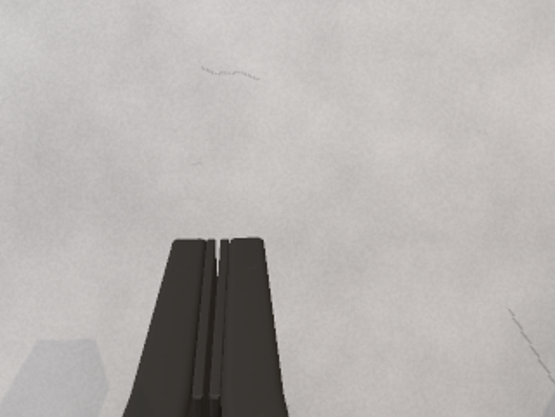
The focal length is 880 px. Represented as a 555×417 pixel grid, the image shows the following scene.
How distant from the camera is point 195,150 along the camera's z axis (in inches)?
8.62

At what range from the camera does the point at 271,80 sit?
0.217 m

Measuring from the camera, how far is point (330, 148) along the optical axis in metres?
0.217

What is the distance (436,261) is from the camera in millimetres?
218

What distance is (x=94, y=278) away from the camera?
0.222 meters

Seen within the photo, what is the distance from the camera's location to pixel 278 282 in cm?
22.0

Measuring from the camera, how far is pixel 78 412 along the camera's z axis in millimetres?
224
